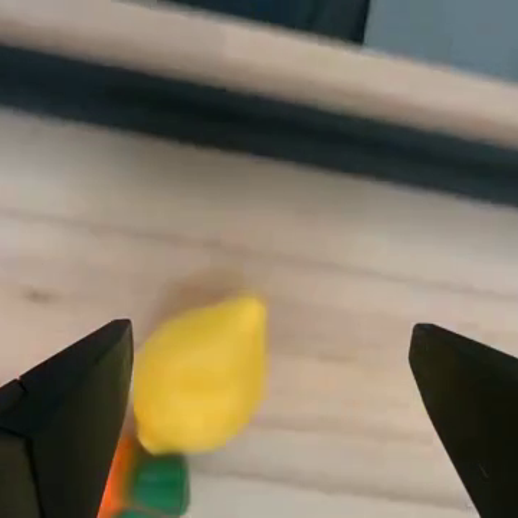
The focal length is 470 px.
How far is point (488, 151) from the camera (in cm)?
15.4
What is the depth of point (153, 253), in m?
0.17
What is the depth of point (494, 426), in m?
0.08
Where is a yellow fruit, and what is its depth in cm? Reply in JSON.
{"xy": [202, 359], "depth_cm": 14.7}
